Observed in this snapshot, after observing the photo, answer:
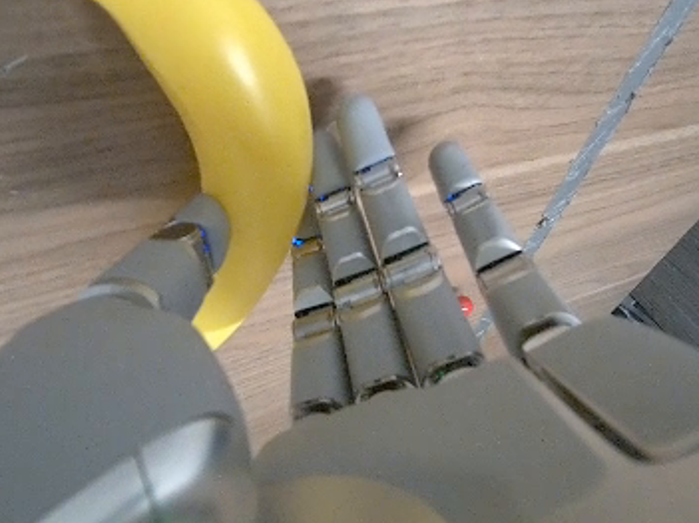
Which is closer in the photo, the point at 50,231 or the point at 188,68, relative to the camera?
the point at 188,68

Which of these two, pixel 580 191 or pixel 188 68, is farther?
pixel 580 191

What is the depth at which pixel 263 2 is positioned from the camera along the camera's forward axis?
12.9 cm

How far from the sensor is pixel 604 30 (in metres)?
0.203

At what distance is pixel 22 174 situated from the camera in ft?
0.424

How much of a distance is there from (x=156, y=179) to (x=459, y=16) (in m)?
0.119

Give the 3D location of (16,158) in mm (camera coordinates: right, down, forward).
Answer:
(-98, -28, 126)

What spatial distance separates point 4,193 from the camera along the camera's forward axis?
0.131 meters

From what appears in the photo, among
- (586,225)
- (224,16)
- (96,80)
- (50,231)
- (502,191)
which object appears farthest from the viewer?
(586,225)

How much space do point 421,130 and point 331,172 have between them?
0.234 ft

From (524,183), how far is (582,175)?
4.9cm

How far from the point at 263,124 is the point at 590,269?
0.371m

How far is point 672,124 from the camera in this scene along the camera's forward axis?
28.4cm

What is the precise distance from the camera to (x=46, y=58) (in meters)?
0.113

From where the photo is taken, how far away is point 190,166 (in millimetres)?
154

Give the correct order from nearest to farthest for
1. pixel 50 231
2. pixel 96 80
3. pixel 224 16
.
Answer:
1. pixel 224 16
2. pixel 96 80
3. pixel 50 231

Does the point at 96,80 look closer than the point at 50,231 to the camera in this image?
Yes

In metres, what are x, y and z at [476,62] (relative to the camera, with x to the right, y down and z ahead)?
(0.049, -0.072, 0.181)

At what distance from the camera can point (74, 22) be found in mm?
111

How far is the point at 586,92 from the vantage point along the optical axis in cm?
22.6

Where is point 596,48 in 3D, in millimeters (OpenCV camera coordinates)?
(108, -86, 207)

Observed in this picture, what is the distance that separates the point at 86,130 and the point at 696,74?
30.2 cm
